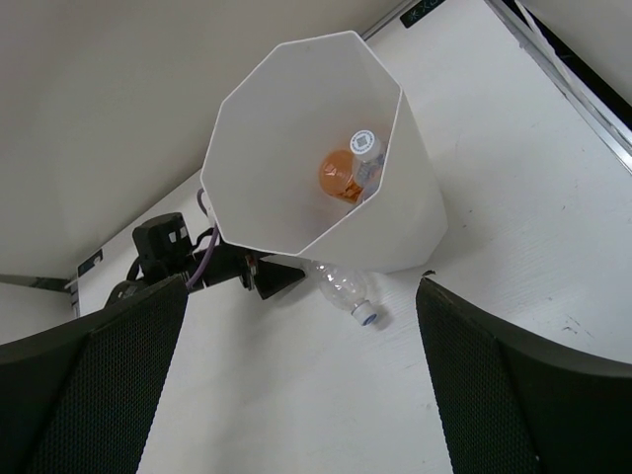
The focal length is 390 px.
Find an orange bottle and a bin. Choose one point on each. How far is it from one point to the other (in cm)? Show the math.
Orange bottle: at (339, 176), depth ~ 51.9 cm
Bin: at (306, 158), depth ~ 51.4 cm
Offset in the image plane ~ 4.9 cm
Depth offset = 51.9 - 51.4 = 0.5 cm
Straight-line distance = sqrt(offset in the image plane**2 + depth offset**2) = sqrt(4.9**2 + 0.5**2) = 4.9 cm
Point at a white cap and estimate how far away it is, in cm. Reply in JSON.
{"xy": [367, 150], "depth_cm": 41.8}
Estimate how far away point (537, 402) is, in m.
0.068
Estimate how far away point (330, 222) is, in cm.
57.8
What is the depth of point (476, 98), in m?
0.571
